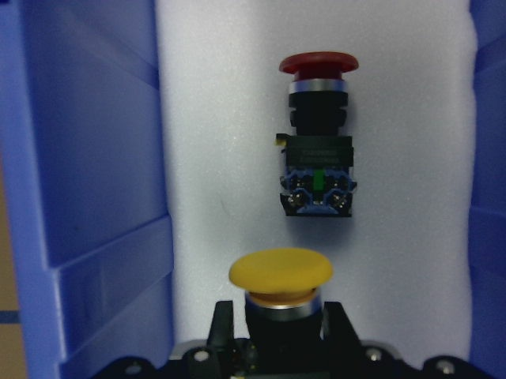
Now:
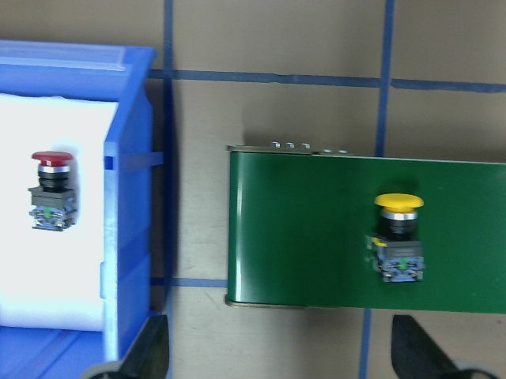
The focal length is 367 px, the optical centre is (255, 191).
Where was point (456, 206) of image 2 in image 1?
out of view
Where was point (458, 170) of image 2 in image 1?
out of view
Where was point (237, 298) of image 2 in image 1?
out of view
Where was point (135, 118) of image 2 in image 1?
out of view
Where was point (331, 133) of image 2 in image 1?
out of view
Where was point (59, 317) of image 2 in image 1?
out of view
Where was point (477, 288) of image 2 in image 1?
out of view
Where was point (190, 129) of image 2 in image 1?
out of view
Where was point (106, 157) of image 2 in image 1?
out of view
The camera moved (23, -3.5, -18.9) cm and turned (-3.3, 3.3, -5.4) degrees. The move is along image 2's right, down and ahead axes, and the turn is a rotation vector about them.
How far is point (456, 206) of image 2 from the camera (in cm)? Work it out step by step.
Same point in image 1: out of view, so can't triangulate
Depth ~ 35.6 cm
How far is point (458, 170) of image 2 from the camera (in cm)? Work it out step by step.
Same point in image 1: out of view, so can't triangulate
Depth ~ 35.0 cm
